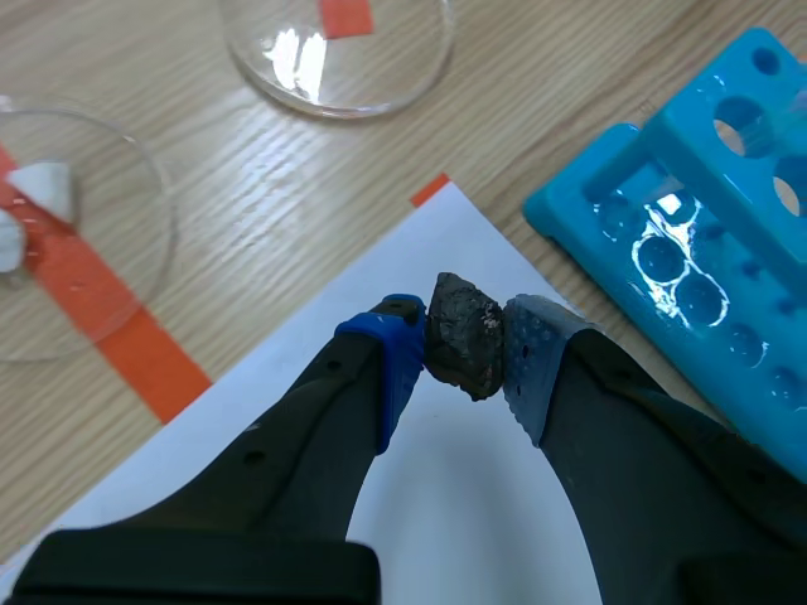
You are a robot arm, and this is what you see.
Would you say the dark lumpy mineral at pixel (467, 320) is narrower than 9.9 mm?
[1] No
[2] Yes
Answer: 1
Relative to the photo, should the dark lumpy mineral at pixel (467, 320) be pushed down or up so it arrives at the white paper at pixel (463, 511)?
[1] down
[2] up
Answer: 1
